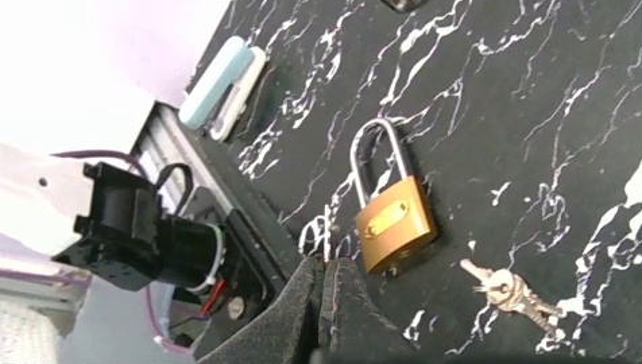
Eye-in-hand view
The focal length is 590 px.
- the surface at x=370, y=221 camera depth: 0.397 metres
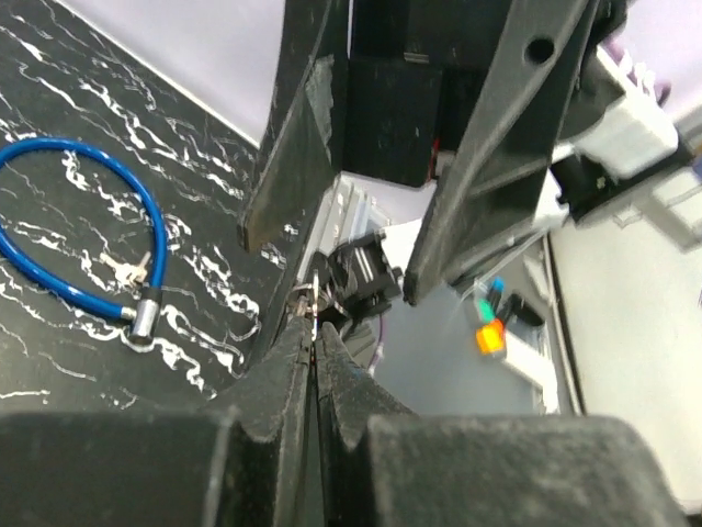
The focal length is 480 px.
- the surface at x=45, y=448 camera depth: 0.030 metres
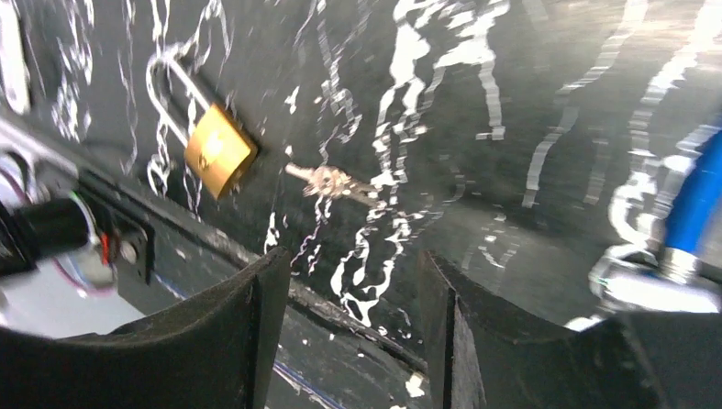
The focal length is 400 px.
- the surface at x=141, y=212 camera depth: 0.392 metres
